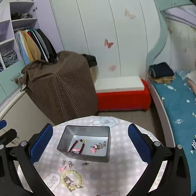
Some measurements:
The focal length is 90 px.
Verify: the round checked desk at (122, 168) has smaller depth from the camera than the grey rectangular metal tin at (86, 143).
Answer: yes
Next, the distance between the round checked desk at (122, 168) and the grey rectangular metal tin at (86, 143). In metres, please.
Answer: 0.150 m
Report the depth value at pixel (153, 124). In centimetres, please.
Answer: 100.2 cm
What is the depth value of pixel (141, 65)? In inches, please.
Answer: 44.7 in
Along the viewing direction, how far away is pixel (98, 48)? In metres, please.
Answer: 1.106 m
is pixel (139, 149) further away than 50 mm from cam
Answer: yes
